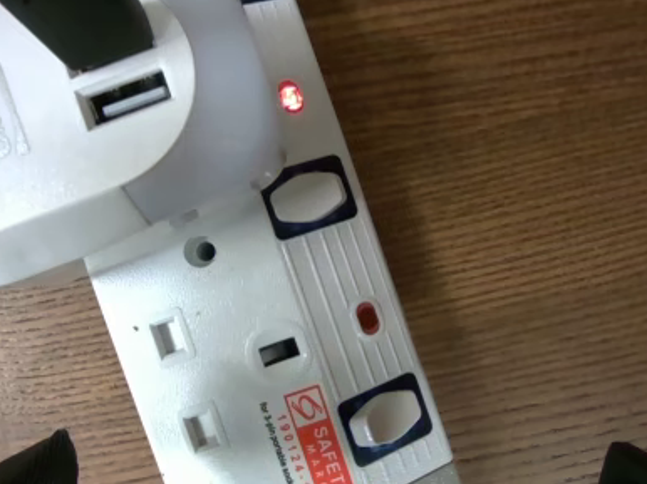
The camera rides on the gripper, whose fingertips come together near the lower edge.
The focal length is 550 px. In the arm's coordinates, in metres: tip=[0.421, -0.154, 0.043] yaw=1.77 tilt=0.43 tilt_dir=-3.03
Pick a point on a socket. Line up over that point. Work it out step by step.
Socket: pixel (292, 389)
Where the gripper would land: (333, 423)
Error right in the image ≈ -0.010 m
Error up in the image ≈ 0.008 m
Image right, in the arm's axes = (cos(yaw), sin(yaw)) = (cos(1.77), sin(1.77)) = (-0.198, 0.980)
Image up, in the arm's axes = (-sin(yaw), cos(yaw)) = (-0.980, -0.198)
Move = error right · image right + error up · image up = -0.010 · (-0.198, 0.980) + 0.008 · (-0.980, -0.198) = (-0.006, -0.011) m
New position = tip + move = (0.421, -0.154) + (-0.006, -0.011) = (0.415, -0.165) m
Length of the move = √((-0.006)² + (-0.011)²) = 0.013 m
Lined up before moving (within 0.02 m)? 0.013 < 0.02, so yes
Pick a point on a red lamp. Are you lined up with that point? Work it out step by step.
Red lamp: pixel (290, 96)
Where the gripper would land: (333, 423)
Error right in the image ≈ -0.010 m
Error up in the image ≈ 0.072 m
Image right, in the arm's axes = (cos(yaw), sin(yaw)) = (cos(1.77), sin(1.77)) = (-0.198, 0.980)
Image up, in the arm's axes = (-sin(yaw), cos(yaw)) = (-0.980, -0.198)
Move = error right · image right + error up · image up = -0.010 · (-0.198, 0.980) + 0.072 · (-0.980, -0.198) = (-0.069, -0.024) m
New position = tip + move = (0.421, -0.154) + (-0.069, -0.024) = (0.352, -0.178) m
Length of the move = √((-0.069)² + (-0.024)²) = 0.073 m
Lined up (within 0.02 m)? 0.073 ≥ 0.02, so no
